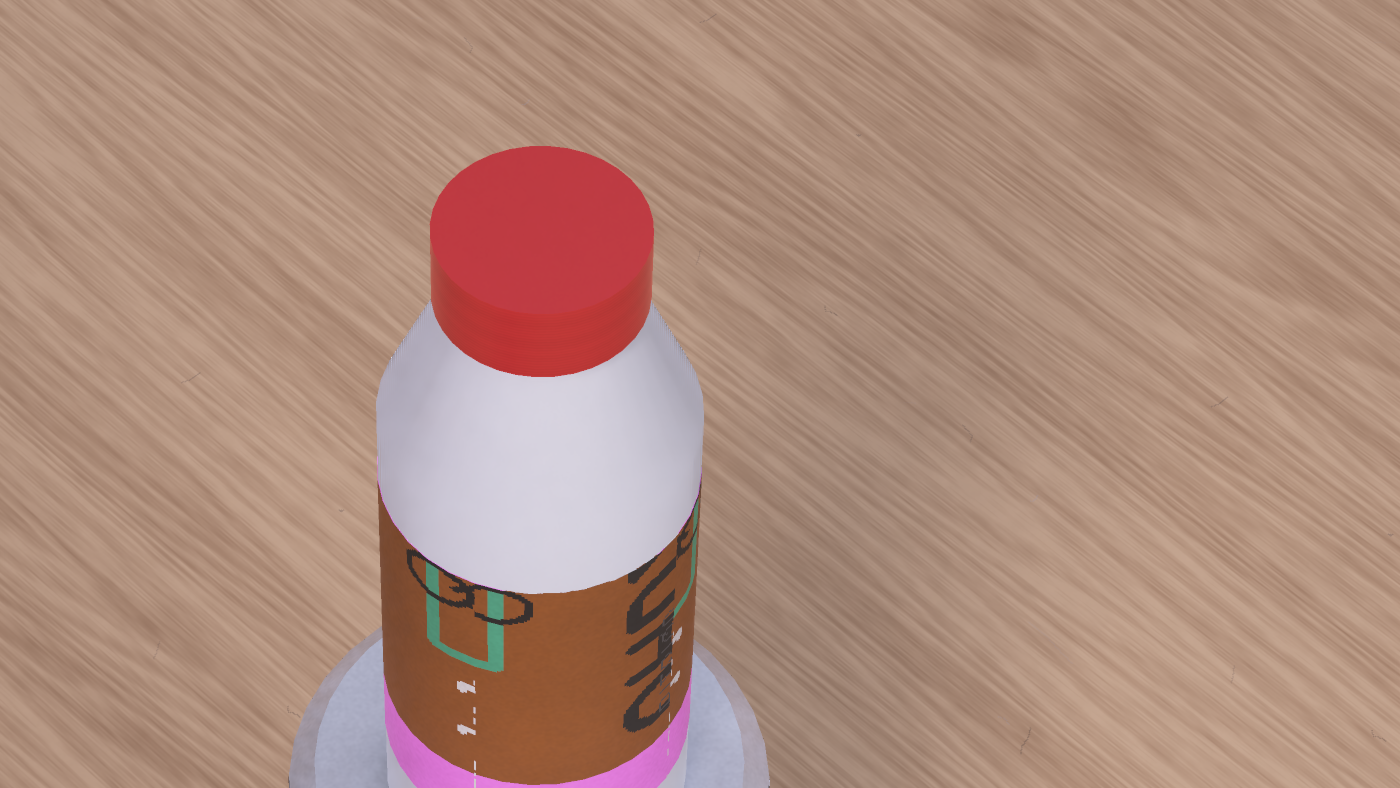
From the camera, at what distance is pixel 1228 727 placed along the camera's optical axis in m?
1.025

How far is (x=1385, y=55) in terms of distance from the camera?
45.34 inches

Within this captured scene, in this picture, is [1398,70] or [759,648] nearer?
[759,648]

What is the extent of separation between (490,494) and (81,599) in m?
0.391

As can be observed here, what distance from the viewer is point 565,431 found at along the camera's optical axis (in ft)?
2.154

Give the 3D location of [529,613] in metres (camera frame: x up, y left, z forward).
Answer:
(-0.031, 0.024, 0.677)

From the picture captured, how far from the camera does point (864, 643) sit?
1.036 metres

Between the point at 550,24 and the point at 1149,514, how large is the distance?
0.196 metres

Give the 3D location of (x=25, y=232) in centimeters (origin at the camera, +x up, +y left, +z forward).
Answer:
(3.7, 15.3, 110.3)

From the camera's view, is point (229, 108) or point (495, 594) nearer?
point (495, 594)

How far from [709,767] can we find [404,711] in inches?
2.24

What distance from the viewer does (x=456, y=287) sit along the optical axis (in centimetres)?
64.3

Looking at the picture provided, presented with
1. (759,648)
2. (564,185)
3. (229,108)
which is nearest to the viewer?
(564,185)

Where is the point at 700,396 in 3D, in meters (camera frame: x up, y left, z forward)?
(0.000, 0.000, 0.680)

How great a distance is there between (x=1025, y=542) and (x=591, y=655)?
37.8cm

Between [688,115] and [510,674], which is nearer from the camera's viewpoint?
[510,674]

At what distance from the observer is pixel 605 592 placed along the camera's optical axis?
0.677 m

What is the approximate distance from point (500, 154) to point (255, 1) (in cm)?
50.3

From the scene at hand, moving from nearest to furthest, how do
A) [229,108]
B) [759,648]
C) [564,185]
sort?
[564,185] < [759,648] < [229,108]

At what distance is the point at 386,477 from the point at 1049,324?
43.7 centimetres

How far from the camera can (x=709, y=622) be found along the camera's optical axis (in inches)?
40.90

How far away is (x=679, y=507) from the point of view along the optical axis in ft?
2.221

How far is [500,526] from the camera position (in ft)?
2.177
